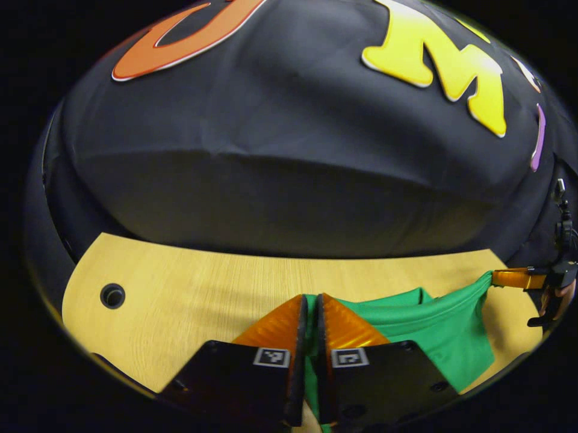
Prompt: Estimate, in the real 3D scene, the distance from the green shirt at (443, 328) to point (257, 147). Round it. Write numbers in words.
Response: Thirty-seven centimetres.

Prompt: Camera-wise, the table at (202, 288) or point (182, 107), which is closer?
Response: Point (182, 107).

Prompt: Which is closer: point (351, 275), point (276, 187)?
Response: Point (276, 187).

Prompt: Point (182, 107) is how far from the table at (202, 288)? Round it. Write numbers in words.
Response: Twenty-six centimetres.

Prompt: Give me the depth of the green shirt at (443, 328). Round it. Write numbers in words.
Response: Sixteen centimetres.

